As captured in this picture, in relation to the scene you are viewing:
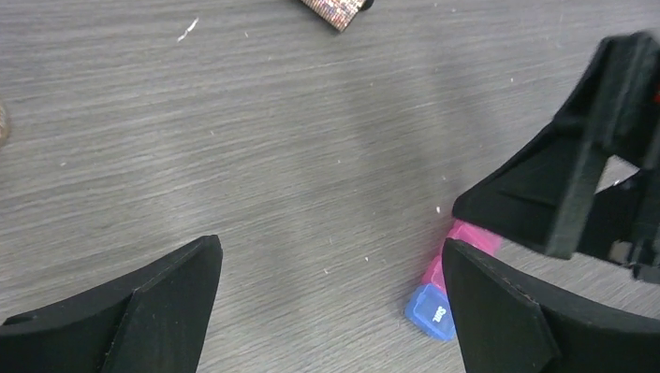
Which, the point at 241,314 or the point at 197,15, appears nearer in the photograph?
the point at 241,314

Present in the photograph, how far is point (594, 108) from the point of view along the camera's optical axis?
0.171 metres

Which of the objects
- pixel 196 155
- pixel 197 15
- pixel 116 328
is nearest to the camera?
pixel 116 328

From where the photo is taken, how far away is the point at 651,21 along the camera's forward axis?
537 mm

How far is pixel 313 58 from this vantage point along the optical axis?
13.05 inches

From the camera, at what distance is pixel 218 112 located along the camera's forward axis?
293 mm

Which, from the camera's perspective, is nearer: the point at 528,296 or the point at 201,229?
the point at 528,296

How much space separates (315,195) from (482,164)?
0.169 meters

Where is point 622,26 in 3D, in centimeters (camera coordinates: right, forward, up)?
(37.2, 50.8, 20.4)

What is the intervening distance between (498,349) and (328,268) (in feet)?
0.663

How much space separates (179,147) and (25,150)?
0.087m

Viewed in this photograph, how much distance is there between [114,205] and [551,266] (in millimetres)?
371

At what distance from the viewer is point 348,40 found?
34.8 centimetres

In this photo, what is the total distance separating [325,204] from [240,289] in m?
0.087

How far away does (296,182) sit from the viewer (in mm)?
301

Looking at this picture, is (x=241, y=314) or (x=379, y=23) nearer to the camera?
(x=241, y=314)

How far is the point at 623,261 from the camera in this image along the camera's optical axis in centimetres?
17.4

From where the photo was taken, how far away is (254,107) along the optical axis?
0.304 metres

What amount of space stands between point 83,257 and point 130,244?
26 millimetres

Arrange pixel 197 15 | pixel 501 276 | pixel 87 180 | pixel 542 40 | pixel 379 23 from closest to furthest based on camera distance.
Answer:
pixel 501 276 < pixel 87 180 < pixel 197 15 < pixel 379 23 < pixel 542 40

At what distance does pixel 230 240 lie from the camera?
0.275 metres

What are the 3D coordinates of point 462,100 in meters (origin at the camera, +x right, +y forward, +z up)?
(0.124, 0.380, 0.081)

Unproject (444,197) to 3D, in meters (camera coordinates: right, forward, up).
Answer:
(0.099, 0.347, -0.010)
